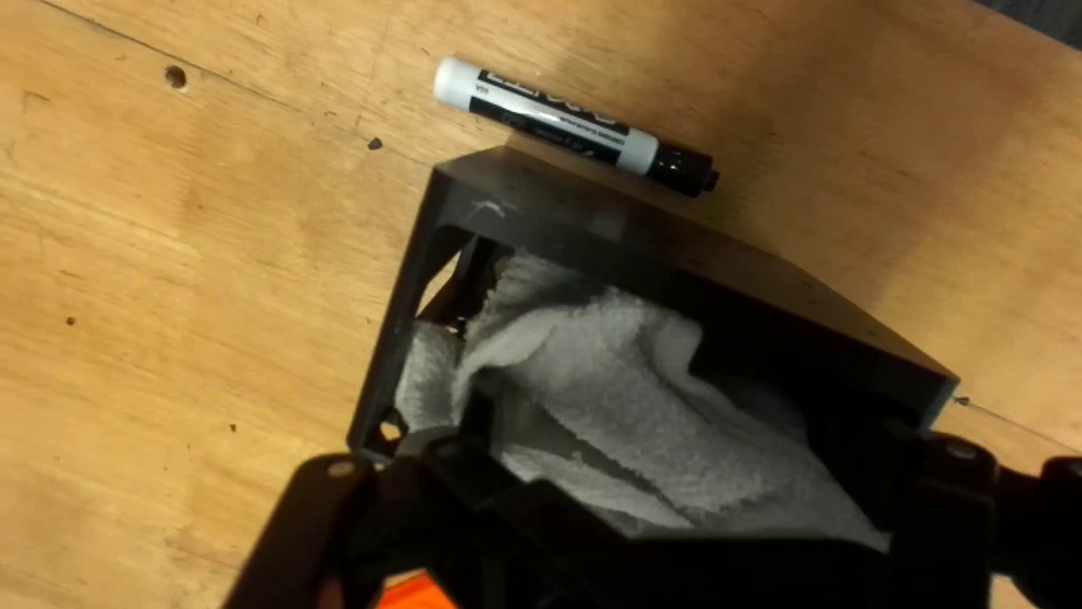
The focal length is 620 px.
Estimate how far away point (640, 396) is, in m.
0.153
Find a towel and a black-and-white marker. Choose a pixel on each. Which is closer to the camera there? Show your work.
Towel: pixel (689, 463), depth ~ 14.7 cm
Black-and-white marker: pixel (471, 90), depth ~ 24.4 cm
Comparison: 14.7 < 24.4
Closer: towel
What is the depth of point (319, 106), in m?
0.267
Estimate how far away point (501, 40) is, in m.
0.255
